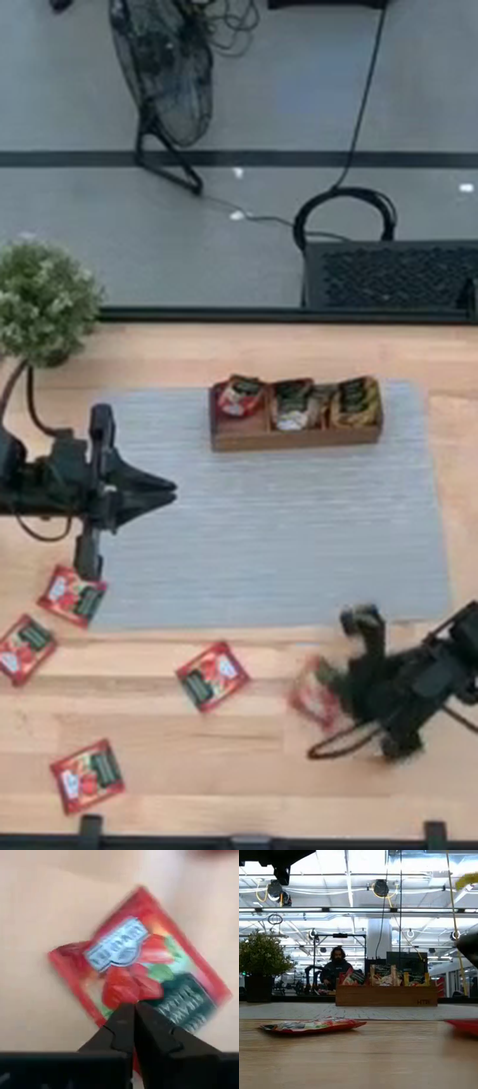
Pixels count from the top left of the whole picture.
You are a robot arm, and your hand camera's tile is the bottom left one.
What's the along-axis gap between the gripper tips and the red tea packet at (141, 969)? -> 7 mm
